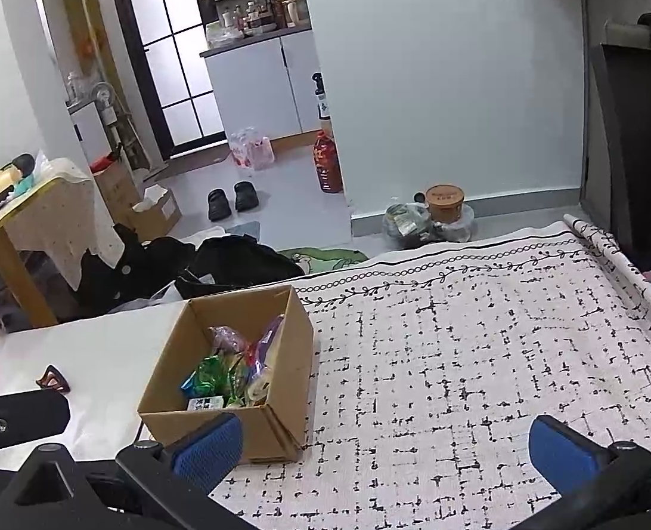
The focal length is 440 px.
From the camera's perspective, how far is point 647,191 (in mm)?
465

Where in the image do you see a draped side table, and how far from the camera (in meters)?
(15, 227), 1.208 meters

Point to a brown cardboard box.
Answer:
(167, 388)

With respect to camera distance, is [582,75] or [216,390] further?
[582,75]

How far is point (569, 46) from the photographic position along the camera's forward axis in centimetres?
123.5

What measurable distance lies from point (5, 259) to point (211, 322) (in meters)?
0.82

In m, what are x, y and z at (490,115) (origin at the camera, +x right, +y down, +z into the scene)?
(0.561, -0.536, 1.422)

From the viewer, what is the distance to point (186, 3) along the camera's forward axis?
8.773ft

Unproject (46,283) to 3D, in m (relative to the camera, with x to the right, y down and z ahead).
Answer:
(-1.185, 0.047, 1.613)

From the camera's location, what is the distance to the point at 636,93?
452 mm

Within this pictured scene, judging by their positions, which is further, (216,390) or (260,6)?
(260,6)

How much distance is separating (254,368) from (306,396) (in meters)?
0.07

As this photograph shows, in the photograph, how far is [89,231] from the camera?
1.17 meters

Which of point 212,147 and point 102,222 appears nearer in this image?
point 102,222

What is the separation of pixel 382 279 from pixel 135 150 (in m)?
3.06

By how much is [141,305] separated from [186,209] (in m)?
1.03

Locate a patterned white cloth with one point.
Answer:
(462,347)

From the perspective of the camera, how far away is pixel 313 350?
0.55m

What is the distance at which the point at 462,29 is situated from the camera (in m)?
1.27

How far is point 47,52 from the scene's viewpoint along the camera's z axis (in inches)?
58.87
